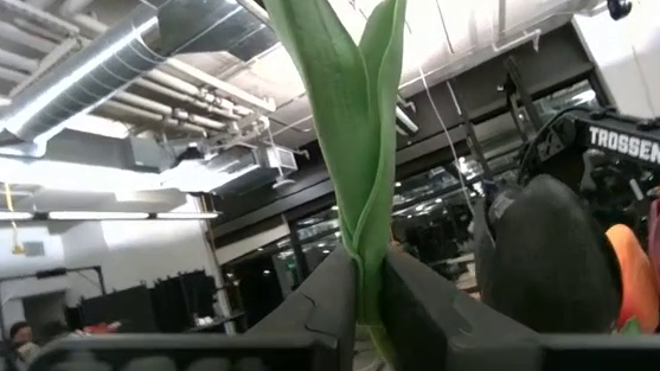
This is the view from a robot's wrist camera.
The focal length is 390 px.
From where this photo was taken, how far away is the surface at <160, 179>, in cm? 398.7 cm.
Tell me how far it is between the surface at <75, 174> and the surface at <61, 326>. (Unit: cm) 137.1 cm.
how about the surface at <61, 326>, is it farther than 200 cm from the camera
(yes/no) Yes.
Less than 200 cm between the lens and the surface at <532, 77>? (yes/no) No.
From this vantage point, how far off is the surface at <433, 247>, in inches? 168.6 in.
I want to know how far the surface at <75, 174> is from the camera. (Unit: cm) 325.2 cm.
